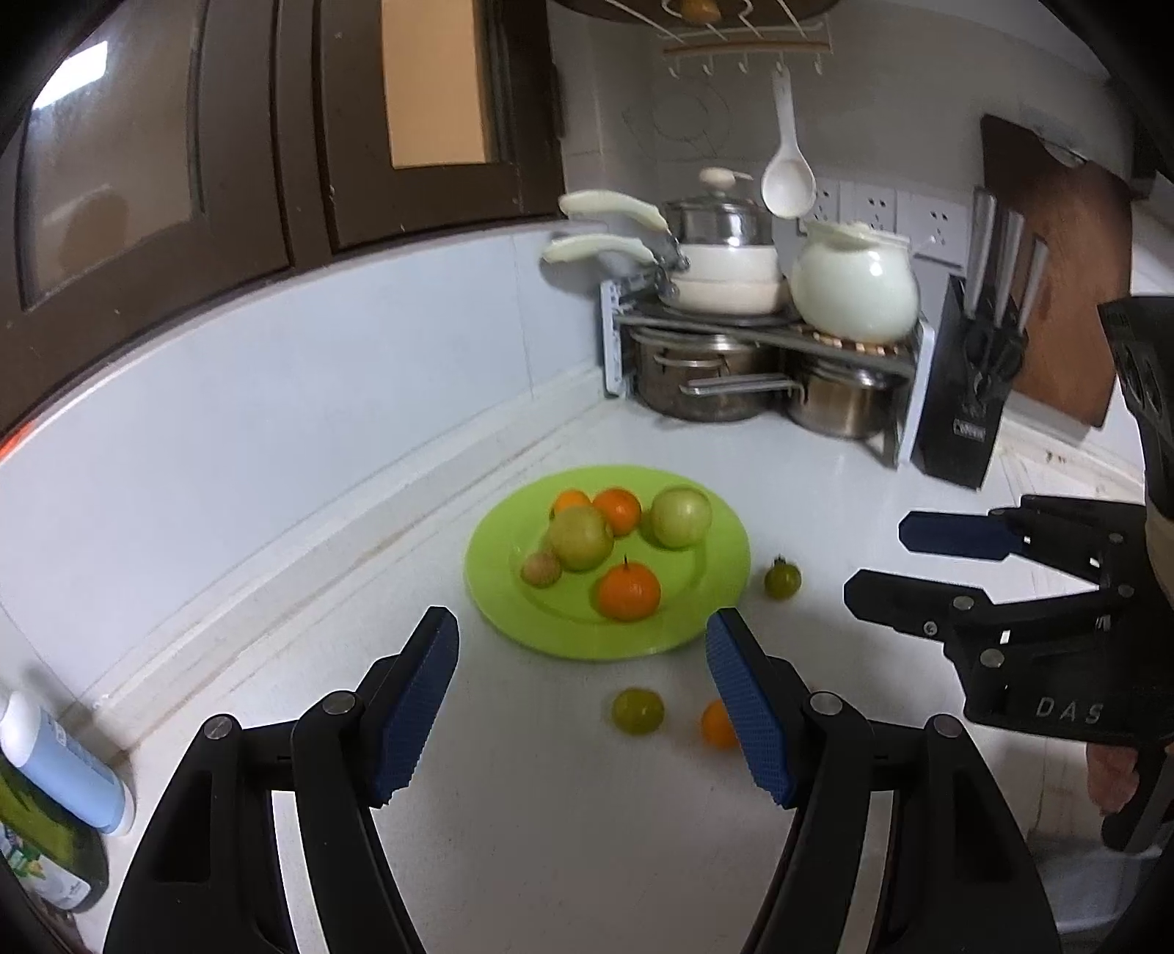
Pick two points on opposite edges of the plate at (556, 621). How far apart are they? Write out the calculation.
True span ≈ 21.8 cm
Edges: (465, 577), (748, 549)
Span in the image = √((748 - 465)² + (577 - 549)²) = 284 px
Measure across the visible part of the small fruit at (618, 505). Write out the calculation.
True span ≈ 3.9 cm
Edges: (607, 489), (635, 529)
Span in the image = √((635 - 607)² + (529 - 489)²) = 49 px
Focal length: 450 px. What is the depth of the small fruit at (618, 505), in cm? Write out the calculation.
Distance = focal length × true span / span in the image = 450 × 3.9 / 49 = 35.8 cm
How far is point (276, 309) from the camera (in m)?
0.261
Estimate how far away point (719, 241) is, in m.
0.451
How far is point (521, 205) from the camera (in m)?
0.493
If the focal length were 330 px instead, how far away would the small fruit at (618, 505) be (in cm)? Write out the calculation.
Distance = focal length × true span / span in the image = 330 × 3.9 / 49 = 26.3 cm
